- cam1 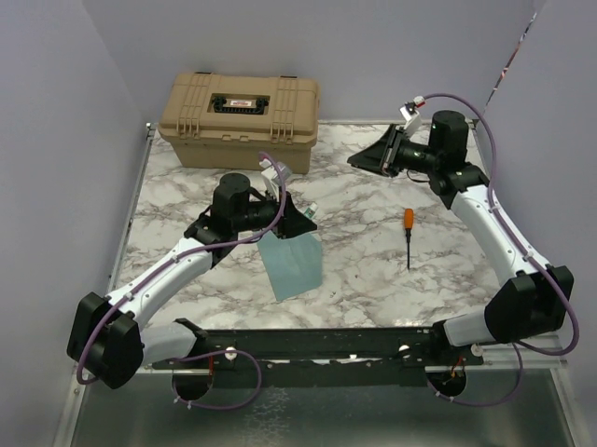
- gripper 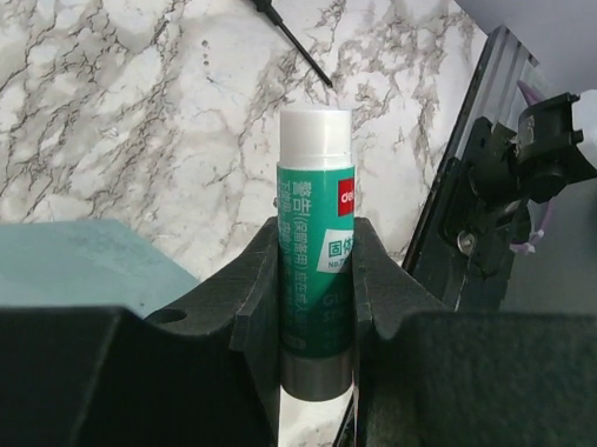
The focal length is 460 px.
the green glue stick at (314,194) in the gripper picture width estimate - 1.8 cm
